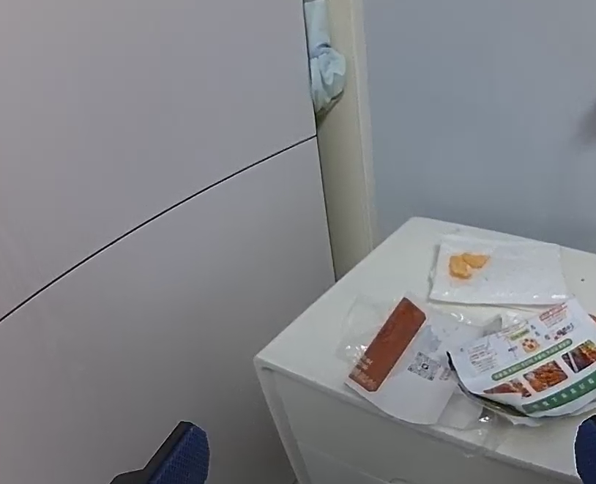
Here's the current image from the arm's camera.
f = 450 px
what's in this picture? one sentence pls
A white cabinet in the corner of a room holds a white tissue with small orange pieces on it, a brown and white packet with a QR code, and a crumpled printed food wrapper or flyer, next to a large pale panel.
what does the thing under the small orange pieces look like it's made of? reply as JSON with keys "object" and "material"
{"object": "white tissue", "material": "paper"}
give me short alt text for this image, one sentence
Food packaging and a tissue with orange bits on top of a white cabinet.
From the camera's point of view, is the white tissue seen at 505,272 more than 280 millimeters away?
yes
